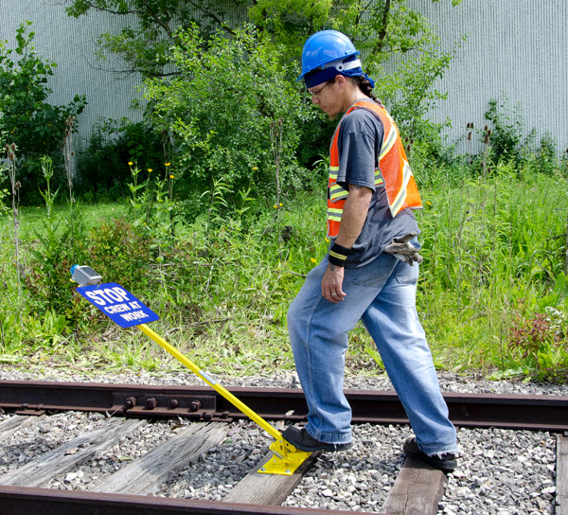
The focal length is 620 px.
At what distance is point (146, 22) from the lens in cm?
1925

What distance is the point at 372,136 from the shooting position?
2.72m

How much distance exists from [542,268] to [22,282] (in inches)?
199

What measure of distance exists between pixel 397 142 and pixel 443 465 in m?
1.55

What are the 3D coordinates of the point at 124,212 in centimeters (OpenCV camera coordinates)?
(-175, -49, 678)

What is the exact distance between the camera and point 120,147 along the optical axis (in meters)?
20.3

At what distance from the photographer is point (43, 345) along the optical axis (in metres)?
5.40

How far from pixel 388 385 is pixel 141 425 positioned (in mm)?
1667

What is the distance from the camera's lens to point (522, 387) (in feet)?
13.6

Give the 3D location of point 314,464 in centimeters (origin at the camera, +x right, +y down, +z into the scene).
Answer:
(16, 106, 317)

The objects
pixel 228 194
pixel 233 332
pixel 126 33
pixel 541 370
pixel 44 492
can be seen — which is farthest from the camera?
pixel 126 33

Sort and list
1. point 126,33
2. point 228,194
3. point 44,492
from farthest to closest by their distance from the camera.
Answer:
1. point 126,33
2. point 228,194
3. point 44,492

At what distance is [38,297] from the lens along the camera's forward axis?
228 inches

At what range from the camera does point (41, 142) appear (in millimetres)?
19141

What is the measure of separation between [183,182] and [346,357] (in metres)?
4.33

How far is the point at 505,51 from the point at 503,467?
16797 millimetres

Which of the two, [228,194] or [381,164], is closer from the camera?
[381,164]

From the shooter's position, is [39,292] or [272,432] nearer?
[272,432]

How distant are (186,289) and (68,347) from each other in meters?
1.21

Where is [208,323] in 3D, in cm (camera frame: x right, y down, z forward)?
(-68, 60, 561)

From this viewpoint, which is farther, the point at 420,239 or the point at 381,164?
the point at 420,239

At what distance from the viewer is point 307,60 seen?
9.32 feet

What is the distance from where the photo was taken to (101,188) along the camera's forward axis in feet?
61.9
